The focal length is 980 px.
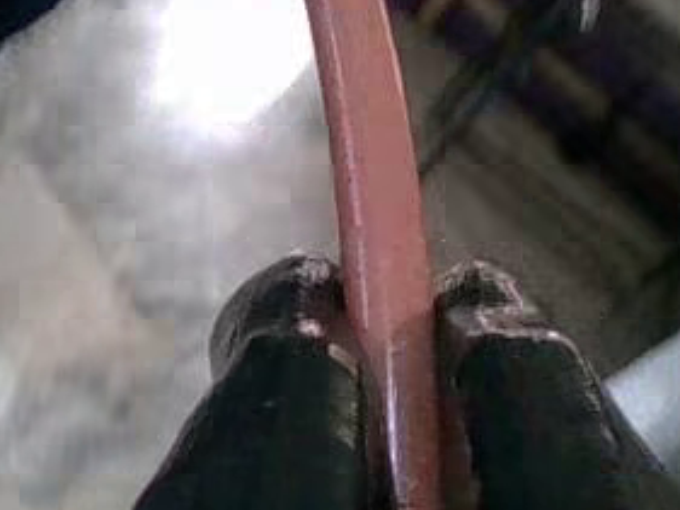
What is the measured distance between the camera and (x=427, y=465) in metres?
0.074

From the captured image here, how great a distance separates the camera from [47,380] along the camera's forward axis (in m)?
1.087

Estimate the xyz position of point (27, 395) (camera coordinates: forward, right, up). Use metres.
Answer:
(1.055, -0.342, -0.154)

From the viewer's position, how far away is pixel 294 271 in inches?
3.59

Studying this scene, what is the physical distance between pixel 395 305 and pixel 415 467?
14 millimetres

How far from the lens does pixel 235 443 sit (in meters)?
0.064

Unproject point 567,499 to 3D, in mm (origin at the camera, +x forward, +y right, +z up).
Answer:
(62, 14, -15)

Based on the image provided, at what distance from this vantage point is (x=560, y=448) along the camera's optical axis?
6.5 centimetres

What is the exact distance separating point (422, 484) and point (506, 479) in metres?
0.011

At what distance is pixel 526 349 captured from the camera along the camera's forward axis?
0.240 ft

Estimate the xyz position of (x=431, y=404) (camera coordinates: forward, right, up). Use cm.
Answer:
(7.7, 0.7, -1.2)

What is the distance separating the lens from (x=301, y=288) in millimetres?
86

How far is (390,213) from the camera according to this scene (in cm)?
8.5

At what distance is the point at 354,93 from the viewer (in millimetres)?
88

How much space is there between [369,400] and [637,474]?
2.0 cm
